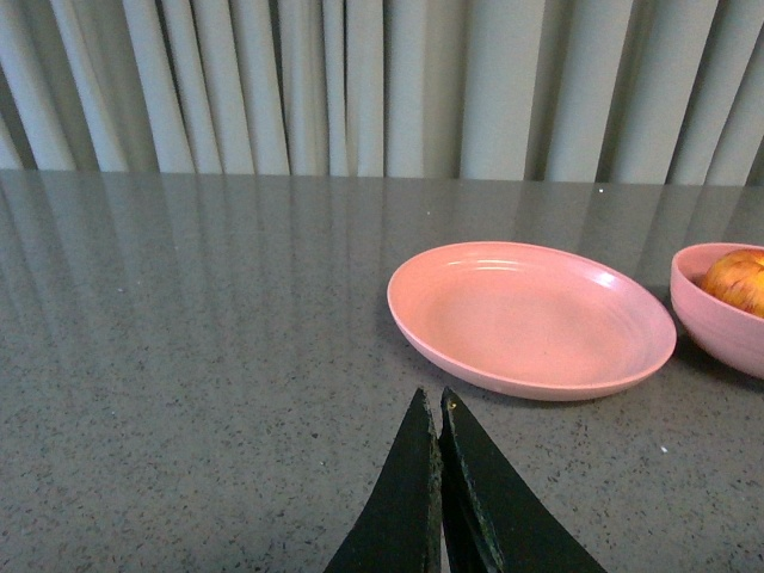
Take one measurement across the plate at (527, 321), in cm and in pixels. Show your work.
Actual size ≈ 18.3 cm
Edge pixels: (386, 293), (672, 350)
Apparent size = √((672 - 386)² + (350 - 293)²) = 292 px
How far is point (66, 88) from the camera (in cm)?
67.4
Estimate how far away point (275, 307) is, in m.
0.374
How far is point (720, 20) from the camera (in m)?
0.602
